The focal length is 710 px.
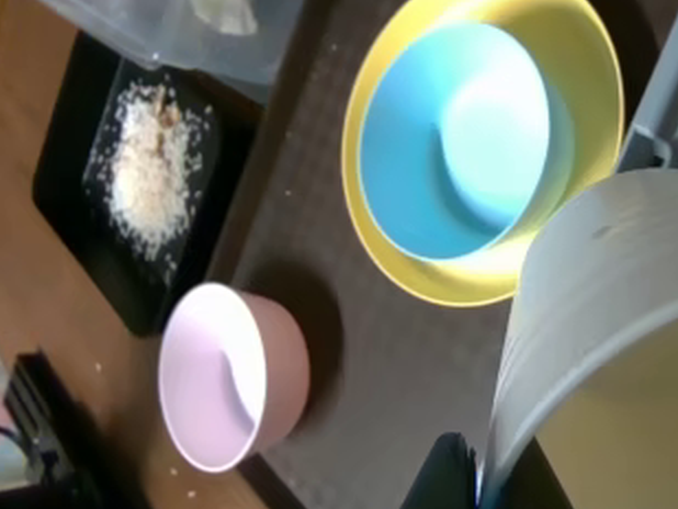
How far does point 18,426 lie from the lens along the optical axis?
77.6 cm

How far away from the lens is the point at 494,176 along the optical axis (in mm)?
379

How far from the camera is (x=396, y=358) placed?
0.430m

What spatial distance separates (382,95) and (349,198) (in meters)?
0.074

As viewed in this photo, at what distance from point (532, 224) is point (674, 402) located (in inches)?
8.14

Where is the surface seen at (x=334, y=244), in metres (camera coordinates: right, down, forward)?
(-0.001, -0.007, 0.475)

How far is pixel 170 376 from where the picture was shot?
1.739 ft

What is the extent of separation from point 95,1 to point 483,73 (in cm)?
43.1

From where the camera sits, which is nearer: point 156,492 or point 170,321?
point 170,321

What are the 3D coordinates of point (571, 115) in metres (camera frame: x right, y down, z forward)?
(0.115, -0.069, 0.337)

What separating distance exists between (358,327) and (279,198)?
12.1 cm

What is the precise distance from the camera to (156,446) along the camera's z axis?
2.055ft

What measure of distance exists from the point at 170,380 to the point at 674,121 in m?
0.402

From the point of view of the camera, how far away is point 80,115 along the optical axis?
72.0cm

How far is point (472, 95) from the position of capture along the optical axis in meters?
0.389

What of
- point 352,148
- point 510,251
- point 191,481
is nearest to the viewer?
point 510,251

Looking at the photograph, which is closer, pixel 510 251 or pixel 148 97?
pixel 510 251

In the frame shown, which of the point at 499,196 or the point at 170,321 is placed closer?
the point at 499,196

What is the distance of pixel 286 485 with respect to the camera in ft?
1.635

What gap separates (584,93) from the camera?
13.20 inches

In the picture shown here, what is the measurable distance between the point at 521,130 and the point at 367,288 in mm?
144

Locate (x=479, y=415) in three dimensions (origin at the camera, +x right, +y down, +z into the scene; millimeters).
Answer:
(77, 88, 383)

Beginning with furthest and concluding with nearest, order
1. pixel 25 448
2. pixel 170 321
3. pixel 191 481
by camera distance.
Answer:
1. pixel 25 448
2. pixel 191 481
3. pixel 170 321
